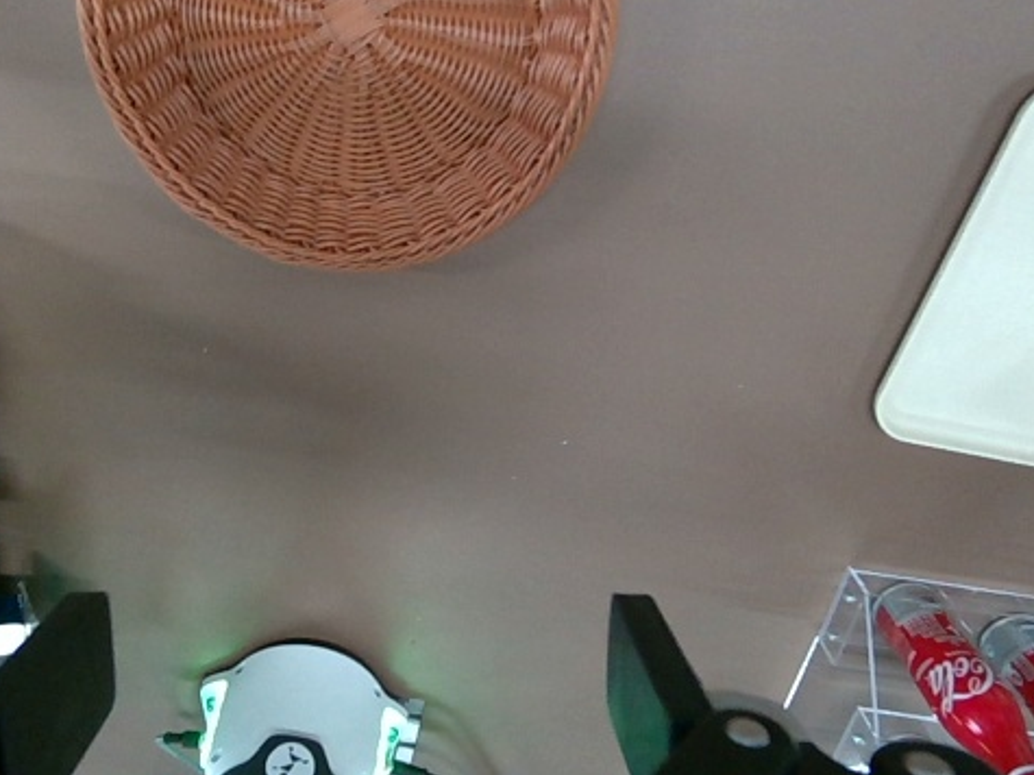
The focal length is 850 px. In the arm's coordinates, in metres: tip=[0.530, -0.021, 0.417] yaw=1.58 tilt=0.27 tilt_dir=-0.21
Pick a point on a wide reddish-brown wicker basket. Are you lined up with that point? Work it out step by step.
Wide reddish-brown wicker basket: at (349, 3)
Going straight down, the gripper lands at: (442, 150)
Error right in the image ~ -0.054 m
Error up in the image ~ 0.088 m
Image right, in the arm's axes = (cos(yaw), sin(yaw)) = (cos(1.58), sin(1.58)) = (-0.009, 1.000)
Image up, in the arm's axes = (-sin(yaw), cos(yaw)) = (-1.000, -0.009)
Move = error right * image right + error up * image up = -0.054 * (-0.009, 1.000) + 0.088 * (-1.000, -0.009) = (-0.088, -0.055) m
Goal = tip + move = (0.530, -0.021) + (-0.088, -0.055) = (0.442, -0.076) m
Length of the move = sqrt((-0.088)**2 + (-0.055)**2) = 0.104 m
Lined up (within 0.02 m)? 0.104 >= 0.02, so no
